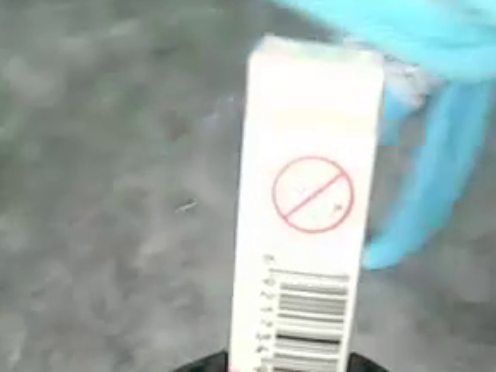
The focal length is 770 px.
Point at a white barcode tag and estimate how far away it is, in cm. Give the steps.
Pixel: (302, 273)
Endpoints: (235, 251), (358, 262)
Size in the image = sqrt((358 - 235)^2 + (262 - 251)^2) = 123 px
Physical size ≈ 1.7 cm
Depth = focal length * physical size / size in the image = 770 * 1.7 / 123 = 10.6 cm
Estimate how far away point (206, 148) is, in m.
0.207
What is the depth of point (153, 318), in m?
0.210
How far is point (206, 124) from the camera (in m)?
0.207
